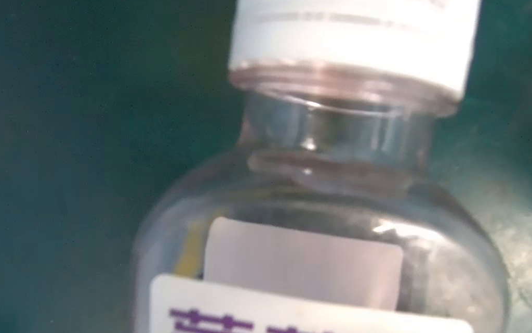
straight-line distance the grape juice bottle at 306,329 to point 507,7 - 8.1 cm
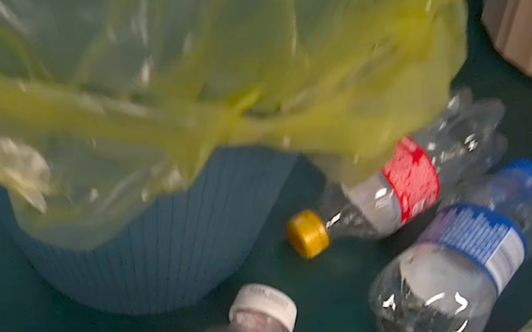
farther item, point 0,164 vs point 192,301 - point 192,301
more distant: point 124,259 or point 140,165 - point 124,259
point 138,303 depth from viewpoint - 28.6 cm
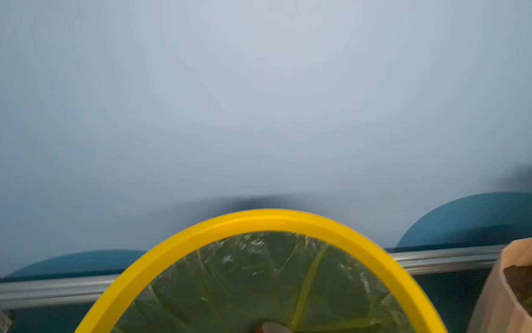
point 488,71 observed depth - 33.9 cm
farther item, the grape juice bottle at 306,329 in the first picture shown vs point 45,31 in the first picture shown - point 45,31 in the first picture shown
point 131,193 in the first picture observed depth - 10.0 cm
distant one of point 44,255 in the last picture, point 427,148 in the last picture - point 44,255 in the last picture
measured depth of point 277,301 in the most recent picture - 30.0 cm
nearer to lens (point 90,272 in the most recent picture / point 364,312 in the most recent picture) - point 364,312 in the most recent picture
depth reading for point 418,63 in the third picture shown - 33.5 cm
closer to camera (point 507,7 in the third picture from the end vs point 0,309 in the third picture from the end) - point 507,7 in the third picture from the end
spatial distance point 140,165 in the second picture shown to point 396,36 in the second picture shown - 7.9 cm
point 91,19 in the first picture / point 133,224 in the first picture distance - 4.8 cm
